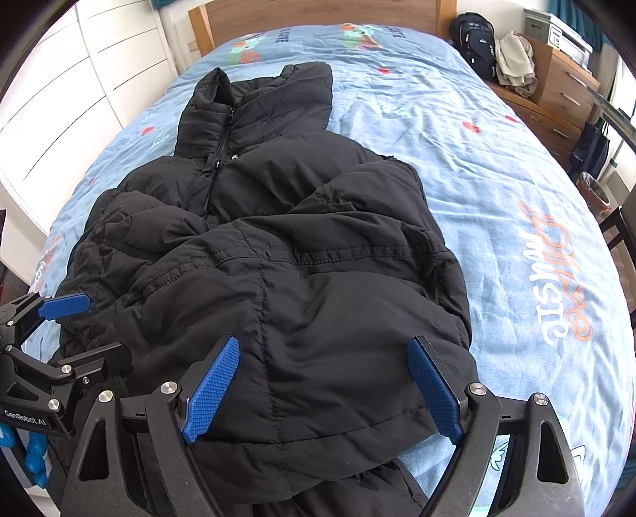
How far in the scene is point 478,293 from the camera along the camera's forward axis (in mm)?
205

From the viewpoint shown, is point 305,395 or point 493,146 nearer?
point 305,395

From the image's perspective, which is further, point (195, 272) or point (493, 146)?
point (493, 146)

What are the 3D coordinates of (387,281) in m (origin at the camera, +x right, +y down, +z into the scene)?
(0.040, 0.006, 0.147)

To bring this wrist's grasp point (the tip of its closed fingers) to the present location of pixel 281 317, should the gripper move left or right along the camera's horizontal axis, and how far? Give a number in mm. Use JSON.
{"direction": "left", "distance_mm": 23}

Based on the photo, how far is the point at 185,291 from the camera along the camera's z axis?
127 mm

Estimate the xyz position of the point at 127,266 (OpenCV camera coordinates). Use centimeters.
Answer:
(-17.5, -0.5, 16.9)

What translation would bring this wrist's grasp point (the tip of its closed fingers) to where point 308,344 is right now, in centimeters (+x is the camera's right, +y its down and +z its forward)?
(-0.8, -0.1, -1.2)

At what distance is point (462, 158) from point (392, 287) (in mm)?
303

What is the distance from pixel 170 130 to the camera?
467 mm

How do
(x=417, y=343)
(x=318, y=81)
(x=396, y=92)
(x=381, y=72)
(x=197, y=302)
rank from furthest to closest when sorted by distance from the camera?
(x=381, y=72), (x=396, y=92), (x=318, y=81), (x=197, y=302), (x=417, y=343)

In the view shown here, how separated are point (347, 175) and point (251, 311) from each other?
13.0cm

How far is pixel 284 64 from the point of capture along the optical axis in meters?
0.664

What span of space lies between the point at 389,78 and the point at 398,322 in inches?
27.61

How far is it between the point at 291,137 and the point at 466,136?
1.050 feet

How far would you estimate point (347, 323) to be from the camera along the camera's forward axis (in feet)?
0.399

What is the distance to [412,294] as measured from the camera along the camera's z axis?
14.6 centimetres

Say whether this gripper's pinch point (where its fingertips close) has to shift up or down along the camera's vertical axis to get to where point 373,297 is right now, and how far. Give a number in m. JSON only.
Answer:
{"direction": "up", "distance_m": 0.023}

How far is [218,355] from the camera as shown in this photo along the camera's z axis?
9.0cm

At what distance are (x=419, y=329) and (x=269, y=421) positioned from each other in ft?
0.302

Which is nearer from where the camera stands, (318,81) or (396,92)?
(318,81)

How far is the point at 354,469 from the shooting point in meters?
0.092

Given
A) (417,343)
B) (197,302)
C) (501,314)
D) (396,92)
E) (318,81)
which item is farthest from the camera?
(396,92)

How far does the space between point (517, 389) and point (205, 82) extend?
0.620 metres

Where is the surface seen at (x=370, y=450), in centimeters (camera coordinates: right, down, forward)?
(2.4, 8.8, 9.6)

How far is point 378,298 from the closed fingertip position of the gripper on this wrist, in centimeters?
3.8

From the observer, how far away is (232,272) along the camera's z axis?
0.135m
